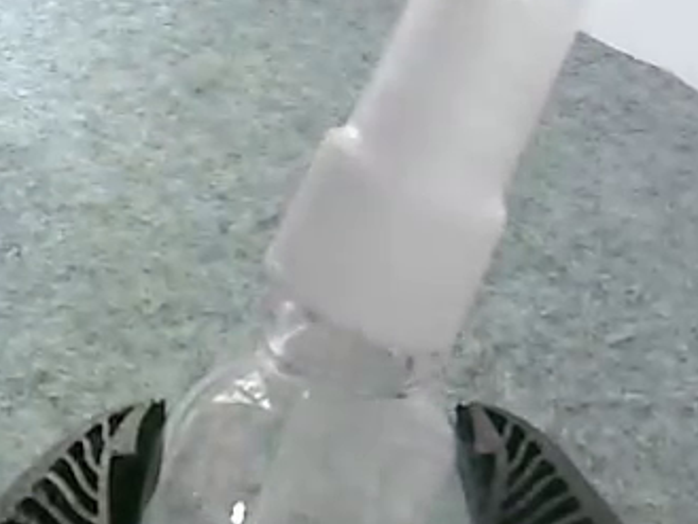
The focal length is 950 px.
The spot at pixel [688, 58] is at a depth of 475mm.
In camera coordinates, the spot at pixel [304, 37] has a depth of 434mm.
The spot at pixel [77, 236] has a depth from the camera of 329mm.
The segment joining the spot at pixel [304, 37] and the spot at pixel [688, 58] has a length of 194mm.
